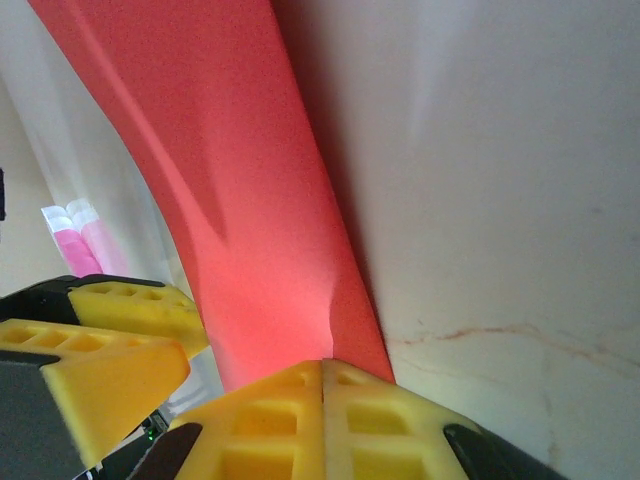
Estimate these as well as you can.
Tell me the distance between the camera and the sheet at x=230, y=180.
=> I'd estimate 3.8 in.
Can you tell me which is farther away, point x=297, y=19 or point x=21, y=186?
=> Point x=21, y=186 is the more distant one.
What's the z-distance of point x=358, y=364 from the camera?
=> About 3.3 in from the camera.
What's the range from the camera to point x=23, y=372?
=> Roughly 4.4 in.
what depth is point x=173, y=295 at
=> That's 6.9 in.
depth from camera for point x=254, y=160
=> Around 3.3 in.
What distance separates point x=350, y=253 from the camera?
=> Roughly 2.9 in.
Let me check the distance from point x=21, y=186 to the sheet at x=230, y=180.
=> Approximately 24.7 in.
